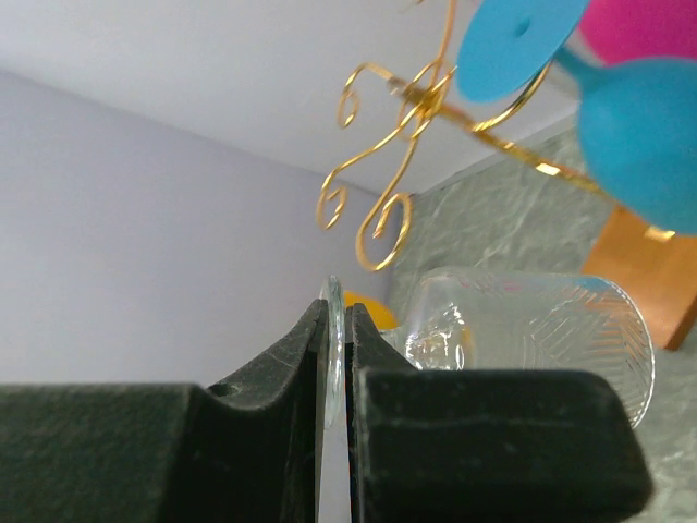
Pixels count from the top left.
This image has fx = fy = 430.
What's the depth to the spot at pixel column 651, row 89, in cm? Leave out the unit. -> 19.7
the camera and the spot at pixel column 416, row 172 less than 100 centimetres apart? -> Yes.
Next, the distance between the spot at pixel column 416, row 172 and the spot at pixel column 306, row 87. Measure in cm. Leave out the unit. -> 28.6
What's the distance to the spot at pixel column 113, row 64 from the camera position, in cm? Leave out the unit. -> 64.2
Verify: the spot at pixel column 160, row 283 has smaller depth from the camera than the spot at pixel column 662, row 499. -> No.
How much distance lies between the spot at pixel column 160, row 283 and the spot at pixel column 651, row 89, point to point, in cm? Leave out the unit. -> 73.0
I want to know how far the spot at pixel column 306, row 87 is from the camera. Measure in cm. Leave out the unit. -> 64.3
